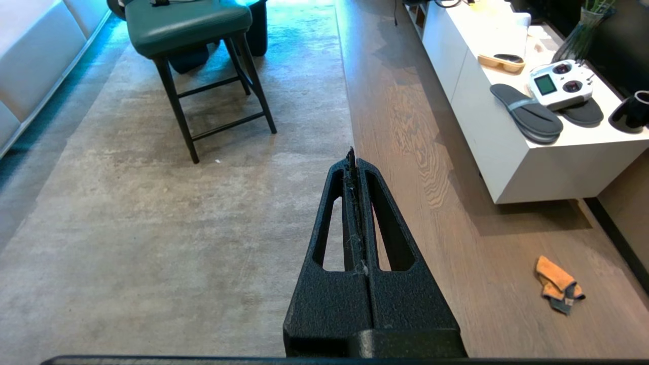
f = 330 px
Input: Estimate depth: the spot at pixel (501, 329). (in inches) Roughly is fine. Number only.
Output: 41
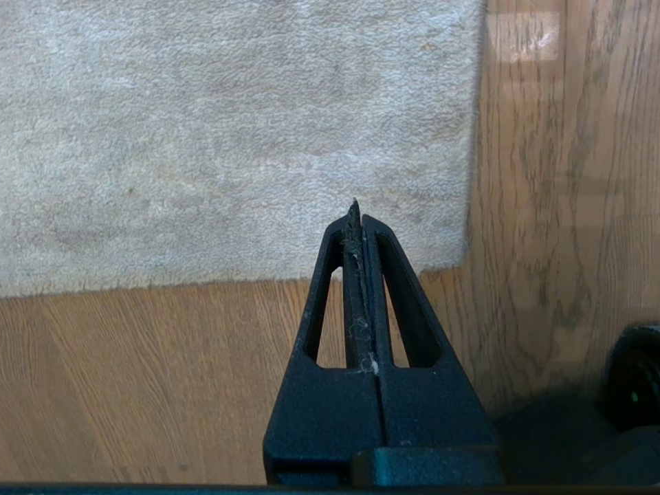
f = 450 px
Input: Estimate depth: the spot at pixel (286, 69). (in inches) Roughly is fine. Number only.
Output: 16
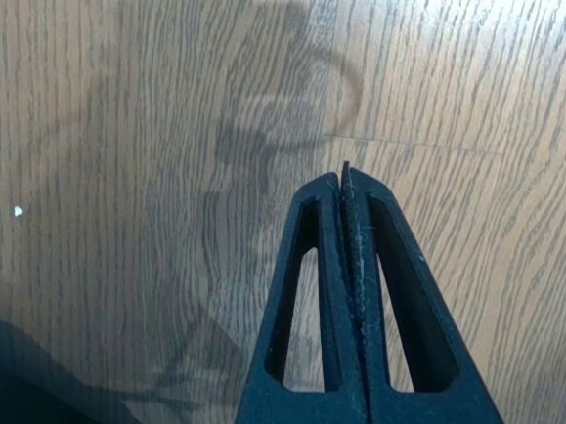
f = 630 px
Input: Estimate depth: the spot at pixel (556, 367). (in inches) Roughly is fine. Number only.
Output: 20
